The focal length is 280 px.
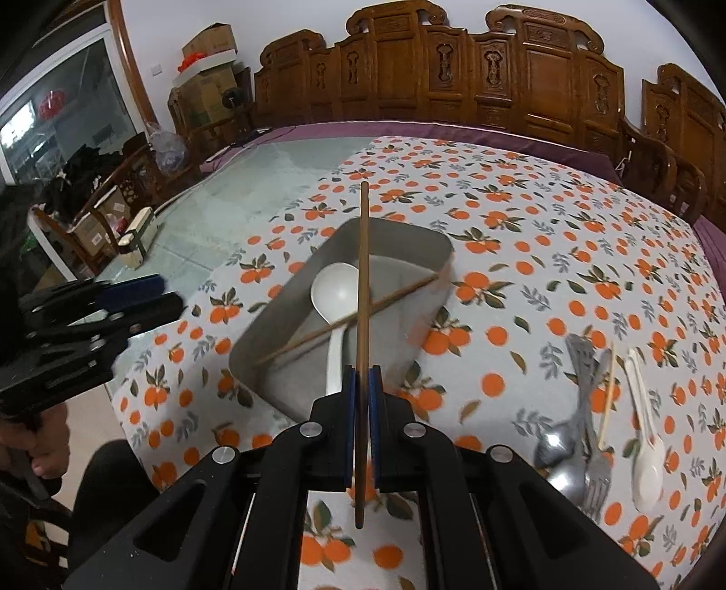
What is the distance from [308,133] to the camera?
119.5 cm

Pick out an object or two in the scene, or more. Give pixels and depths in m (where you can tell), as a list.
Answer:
- brown chopstick [390, 297]: 0.274 m
- pale chopstick [608, 407]
- grey metal tray [436, 245]: 0.264 m
- white ladle [334, 291]: 0.271 m
- white spoon [647, 449]
- small box [139, 238]: 0.463 m

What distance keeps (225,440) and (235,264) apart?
0.249 meters

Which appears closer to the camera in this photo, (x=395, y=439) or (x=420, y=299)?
(x=395, y=439)

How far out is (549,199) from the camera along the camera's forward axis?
0.355 m

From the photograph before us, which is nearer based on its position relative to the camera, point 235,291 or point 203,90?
point 235,291

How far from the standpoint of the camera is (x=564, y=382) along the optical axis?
7.46 inches

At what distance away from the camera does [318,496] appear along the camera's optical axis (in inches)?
6.83

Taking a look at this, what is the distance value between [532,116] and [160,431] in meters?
1.409

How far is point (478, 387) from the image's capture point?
20.8cm

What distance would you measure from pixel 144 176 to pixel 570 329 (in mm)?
1815

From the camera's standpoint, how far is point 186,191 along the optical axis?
0.685 meters

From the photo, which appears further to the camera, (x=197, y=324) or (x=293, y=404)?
(x=197, y=324)

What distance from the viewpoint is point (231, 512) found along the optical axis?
5.0 centimetres

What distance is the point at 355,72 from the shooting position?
1063mm

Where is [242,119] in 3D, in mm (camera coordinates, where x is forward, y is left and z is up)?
(1446, 795, 1259)

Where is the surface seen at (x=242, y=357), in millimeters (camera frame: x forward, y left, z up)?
(215, 99, -43)

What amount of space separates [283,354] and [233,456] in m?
0.199
